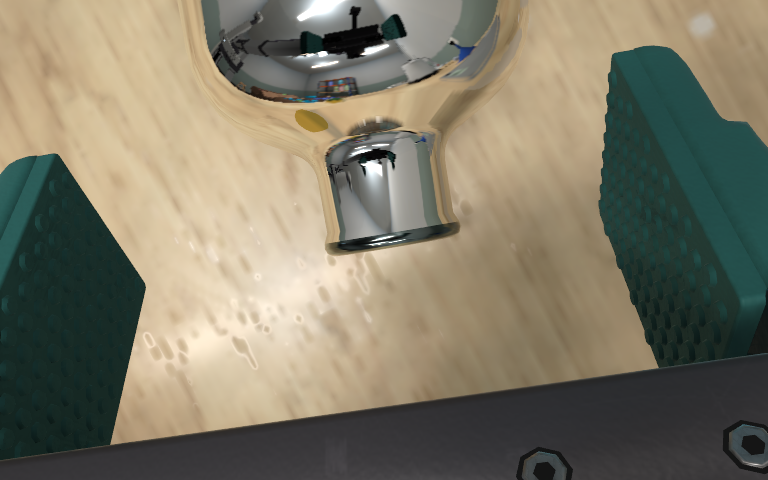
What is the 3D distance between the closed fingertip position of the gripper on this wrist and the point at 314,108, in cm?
7.8

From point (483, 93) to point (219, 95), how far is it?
0.272ft

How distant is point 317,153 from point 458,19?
62 millimetres

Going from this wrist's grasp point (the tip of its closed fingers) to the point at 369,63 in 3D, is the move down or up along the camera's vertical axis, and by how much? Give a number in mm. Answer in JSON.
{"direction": "up", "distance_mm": 38}

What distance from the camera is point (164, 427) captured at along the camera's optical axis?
30.9 cm

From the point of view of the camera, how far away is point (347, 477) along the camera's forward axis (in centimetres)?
6.4

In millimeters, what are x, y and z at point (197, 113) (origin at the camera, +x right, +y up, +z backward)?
(-82, 55, -304)

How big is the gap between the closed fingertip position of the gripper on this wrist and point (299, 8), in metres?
0.075

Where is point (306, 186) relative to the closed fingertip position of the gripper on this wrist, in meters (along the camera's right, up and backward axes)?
(-0.027, 0.013, -0.170)

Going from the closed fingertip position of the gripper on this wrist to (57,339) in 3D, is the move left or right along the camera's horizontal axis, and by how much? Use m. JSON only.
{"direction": "left", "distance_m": 0.046}

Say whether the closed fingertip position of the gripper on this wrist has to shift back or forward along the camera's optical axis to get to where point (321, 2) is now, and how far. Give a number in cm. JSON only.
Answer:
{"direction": "forward", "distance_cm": 5.2}

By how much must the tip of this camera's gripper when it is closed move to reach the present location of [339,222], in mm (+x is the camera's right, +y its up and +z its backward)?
(-8, -5, -95)

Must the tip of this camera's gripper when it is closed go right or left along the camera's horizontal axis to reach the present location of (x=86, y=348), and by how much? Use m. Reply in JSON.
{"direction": "left", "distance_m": 0.045}

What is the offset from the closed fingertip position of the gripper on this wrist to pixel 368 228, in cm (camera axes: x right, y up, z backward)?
(0.2, -0.7, -8.8)

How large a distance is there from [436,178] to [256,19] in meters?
0.075

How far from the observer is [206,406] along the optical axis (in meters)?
0.307

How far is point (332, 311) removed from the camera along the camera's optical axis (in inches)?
11.86

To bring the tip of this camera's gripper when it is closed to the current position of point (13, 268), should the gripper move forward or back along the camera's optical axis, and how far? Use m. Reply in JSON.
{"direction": "back", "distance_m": 0.027}

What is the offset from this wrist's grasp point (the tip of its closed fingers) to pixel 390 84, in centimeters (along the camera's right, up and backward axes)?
(0.9, 3.3, -6.6)

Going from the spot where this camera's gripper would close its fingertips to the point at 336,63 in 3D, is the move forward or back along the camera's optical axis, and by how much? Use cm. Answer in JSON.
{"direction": "forward", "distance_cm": 5.9}
